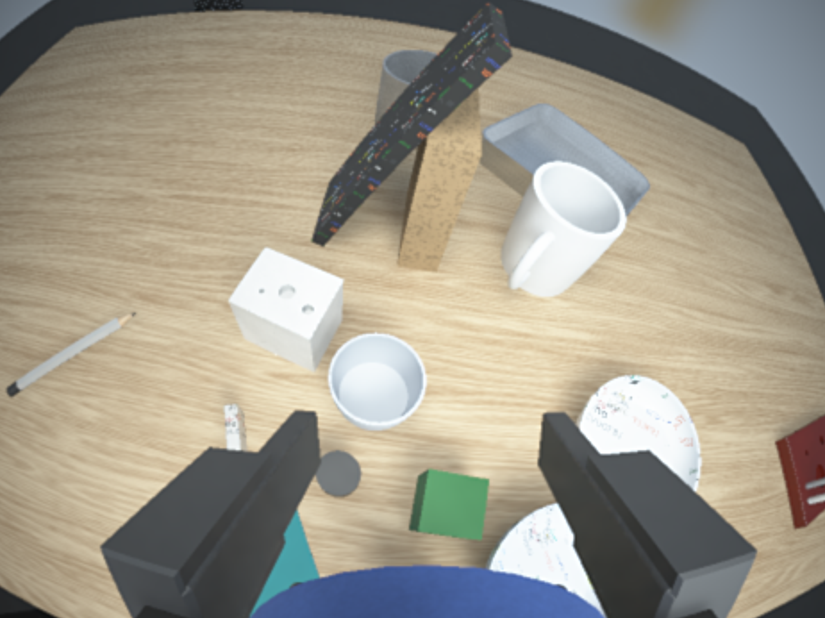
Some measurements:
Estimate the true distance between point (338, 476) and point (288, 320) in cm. 10.3cm
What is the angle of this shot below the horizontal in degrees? 59°
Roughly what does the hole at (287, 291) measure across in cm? 1.2cm
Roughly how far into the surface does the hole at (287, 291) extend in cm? 0.8cm
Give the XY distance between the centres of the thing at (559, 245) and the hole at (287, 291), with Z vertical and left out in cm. 23.2cm
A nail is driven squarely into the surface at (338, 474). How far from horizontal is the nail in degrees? 90°
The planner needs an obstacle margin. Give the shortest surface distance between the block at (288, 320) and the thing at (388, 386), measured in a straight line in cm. 1.6cm
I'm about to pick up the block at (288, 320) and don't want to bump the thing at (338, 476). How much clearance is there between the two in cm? 6.4cm
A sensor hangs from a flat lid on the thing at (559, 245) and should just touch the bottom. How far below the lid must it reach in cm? 8.8cm
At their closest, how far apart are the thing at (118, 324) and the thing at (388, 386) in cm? 17.9cm
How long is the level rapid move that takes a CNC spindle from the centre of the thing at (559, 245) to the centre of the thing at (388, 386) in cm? 20.5cm
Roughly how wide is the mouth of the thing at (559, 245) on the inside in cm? 7.4cm
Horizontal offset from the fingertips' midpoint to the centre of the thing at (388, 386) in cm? 6.1cm
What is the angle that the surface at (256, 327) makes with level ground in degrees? 90°
